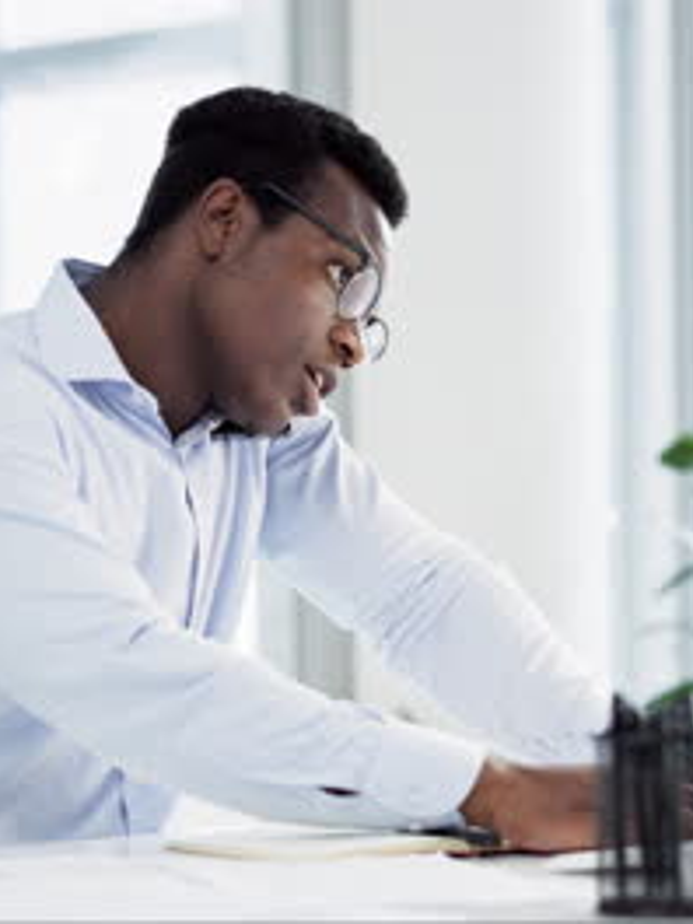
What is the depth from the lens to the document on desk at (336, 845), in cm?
286.1
